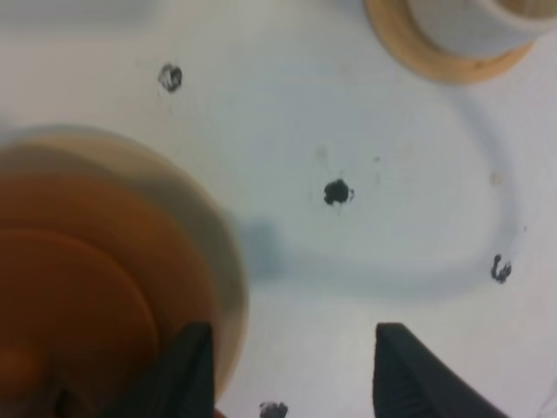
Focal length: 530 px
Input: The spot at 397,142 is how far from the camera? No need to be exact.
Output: 20 cm
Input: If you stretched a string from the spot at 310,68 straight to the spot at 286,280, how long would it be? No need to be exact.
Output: 8 cm
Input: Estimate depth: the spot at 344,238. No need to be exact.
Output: 20 cm
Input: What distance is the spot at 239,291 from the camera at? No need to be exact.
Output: 19 cm
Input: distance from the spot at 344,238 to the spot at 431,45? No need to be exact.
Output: 8 cm
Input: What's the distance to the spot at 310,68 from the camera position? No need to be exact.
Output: 19 cm
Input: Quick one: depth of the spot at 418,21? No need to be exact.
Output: 19 cm
